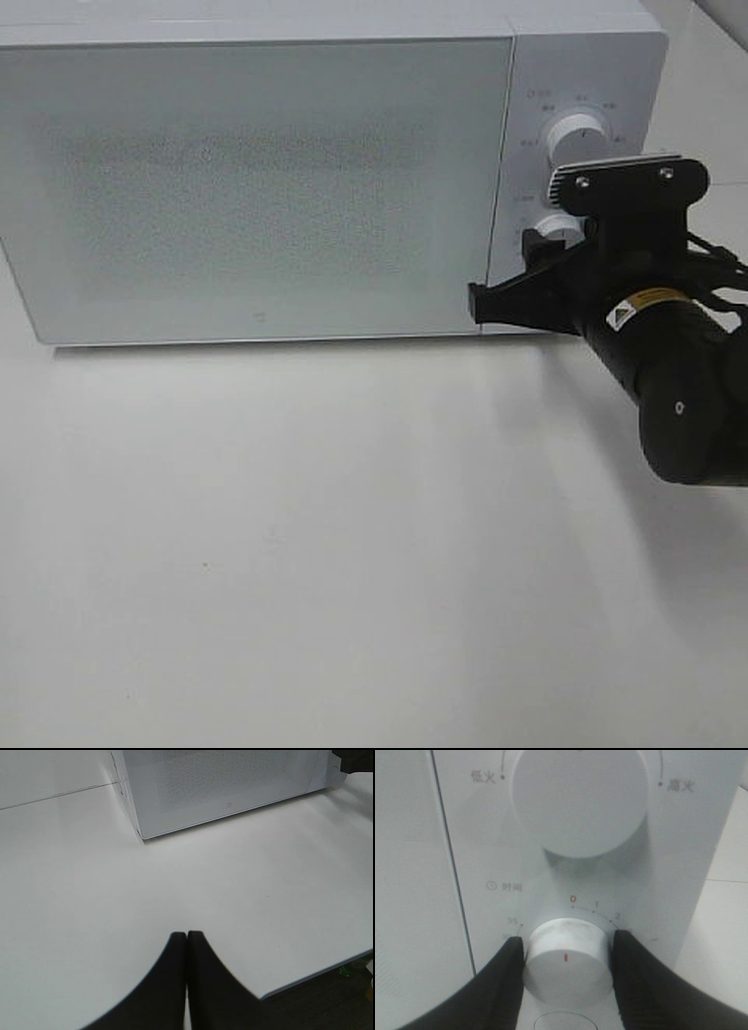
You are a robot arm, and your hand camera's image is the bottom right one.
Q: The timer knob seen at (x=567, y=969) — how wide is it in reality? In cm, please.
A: Roughly 2.8 cm.
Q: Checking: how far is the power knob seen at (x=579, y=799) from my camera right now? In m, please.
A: Roughly 0.087 m.
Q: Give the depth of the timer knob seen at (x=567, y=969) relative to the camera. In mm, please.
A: Roughly 123 mm.
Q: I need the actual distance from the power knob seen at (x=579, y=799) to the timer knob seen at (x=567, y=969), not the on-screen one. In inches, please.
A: Roughly 2.4 in.
